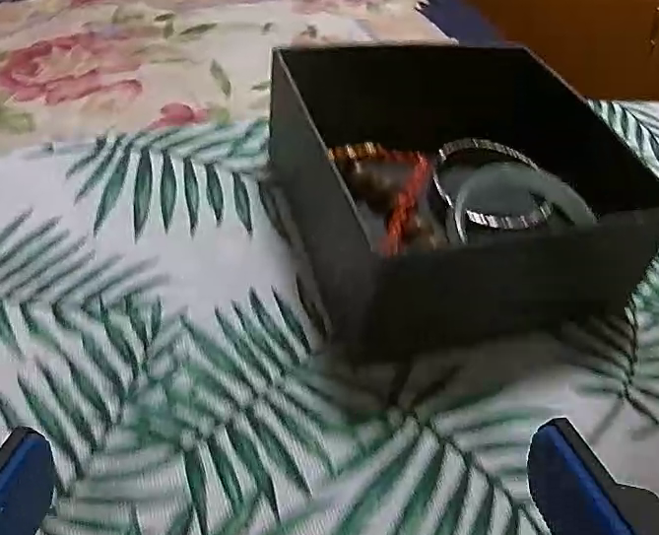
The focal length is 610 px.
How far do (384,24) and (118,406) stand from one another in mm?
1124

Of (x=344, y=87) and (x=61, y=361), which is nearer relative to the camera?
(x=61, y=361)

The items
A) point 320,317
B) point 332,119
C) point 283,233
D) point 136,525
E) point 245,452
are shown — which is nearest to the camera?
point 136,525

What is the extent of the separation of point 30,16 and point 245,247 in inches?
45.31

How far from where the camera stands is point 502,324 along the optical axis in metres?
0.21

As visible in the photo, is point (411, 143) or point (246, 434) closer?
point (246, 434)

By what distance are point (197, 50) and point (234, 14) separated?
178 millimetres

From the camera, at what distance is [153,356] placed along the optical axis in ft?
0.66

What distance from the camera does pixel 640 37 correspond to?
131.6 centimetres

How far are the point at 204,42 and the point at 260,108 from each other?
0.859ft

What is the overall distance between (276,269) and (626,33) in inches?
59.14

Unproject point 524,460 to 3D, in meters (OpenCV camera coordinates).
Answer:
(0.065, 0.063, 0.186)

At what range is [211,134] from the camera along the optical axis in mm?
293

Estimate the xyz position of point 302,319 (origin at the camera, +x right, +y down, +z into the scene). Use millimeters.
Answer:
(-10, 19, 219)

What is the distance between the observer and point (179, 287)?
0.22m

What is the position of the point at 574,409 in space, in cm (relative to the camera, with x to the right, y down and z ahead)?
(8.9, 5.1, 20.2)

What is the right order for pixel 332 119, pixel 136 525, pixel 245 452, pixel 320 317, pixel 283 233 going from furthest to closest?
pixel 332 119
pixel 283 233
pixel 320 317
pixel 245 452
pixel 136 525

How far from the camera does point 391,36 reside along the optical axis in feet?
3.64

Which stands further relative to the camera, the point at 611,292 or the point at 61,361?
the point at 611,292

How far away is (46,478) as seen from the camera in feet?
0.34

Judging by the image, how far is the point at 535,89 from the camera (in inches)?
10.72

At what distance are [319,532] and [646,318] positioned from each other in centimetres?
16.6

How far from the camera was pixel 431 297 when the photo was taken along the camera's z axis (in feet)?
0.61
